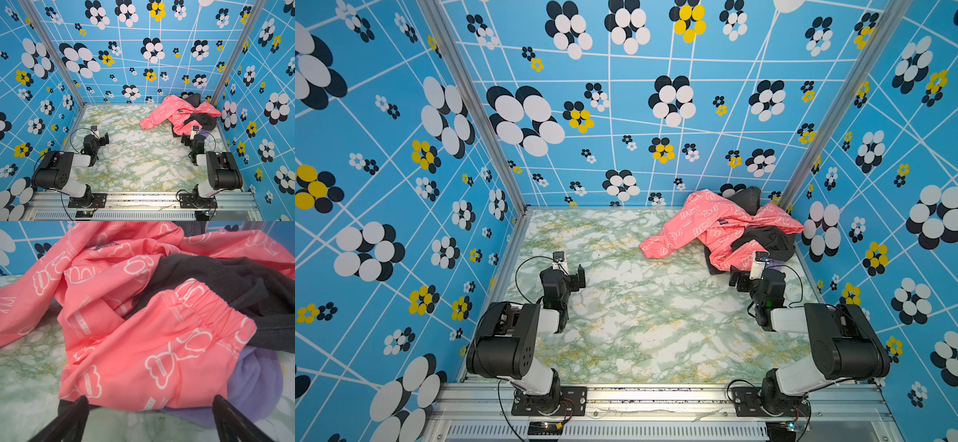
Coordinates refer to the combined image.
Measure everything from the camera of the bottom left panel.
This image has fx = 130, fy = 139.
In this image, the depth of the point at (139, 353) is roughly 12.0 cm.
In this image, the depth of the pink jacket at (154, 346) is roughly 12.0 cm.
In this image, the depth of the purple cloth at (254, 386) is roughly 13.2 cm.
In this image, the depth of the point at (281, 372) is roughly 15.0 cm.
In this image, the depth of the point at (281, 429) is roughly 13.2 cm.
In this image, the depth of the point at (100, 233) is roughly 17.5 cm.
